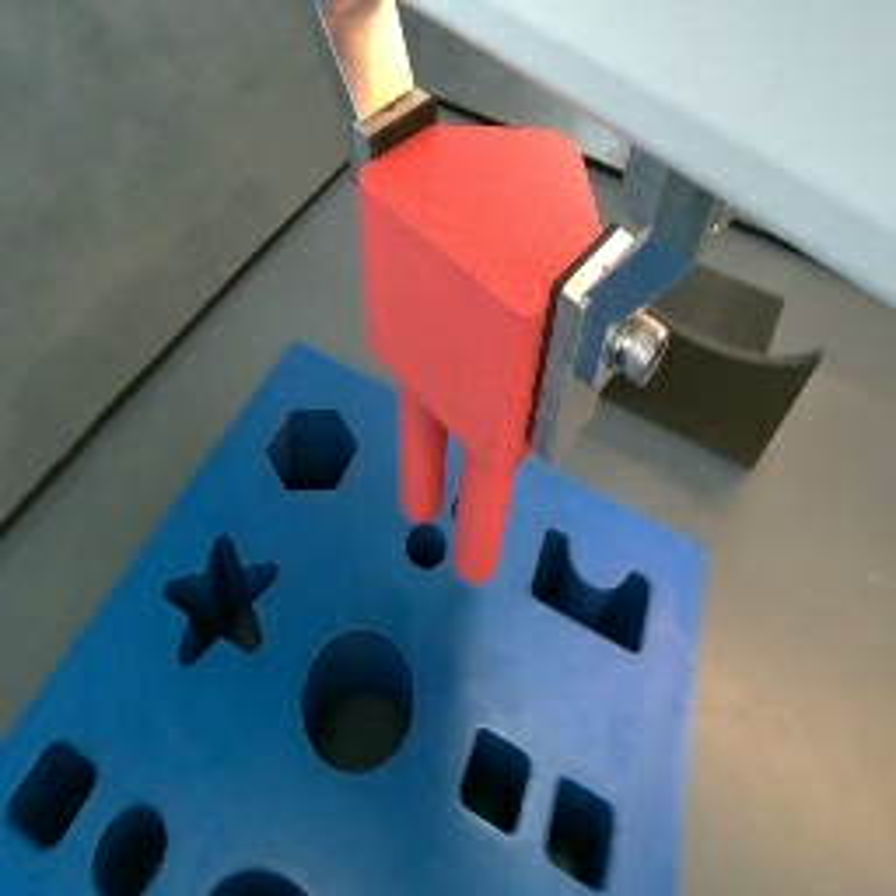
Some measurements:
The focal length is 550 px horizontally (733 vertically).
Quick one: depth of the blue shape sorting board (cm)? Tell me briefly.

The camera is 20.9cm from the blue shape sorting board.

